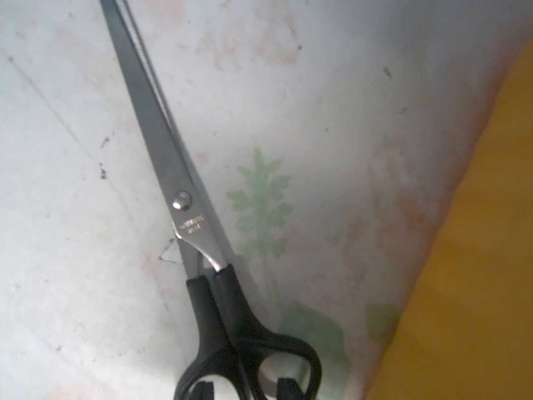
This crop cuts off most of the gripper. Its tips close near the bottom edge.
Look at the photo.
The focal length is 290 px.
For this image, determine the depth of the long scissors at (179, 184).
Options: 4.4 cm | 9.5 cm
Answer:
9.5 cm
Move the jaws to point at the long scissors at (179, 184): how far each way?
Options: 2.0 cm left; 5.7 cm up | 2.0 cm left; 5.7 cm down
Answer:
2.0 cm left; 5.7 cm up
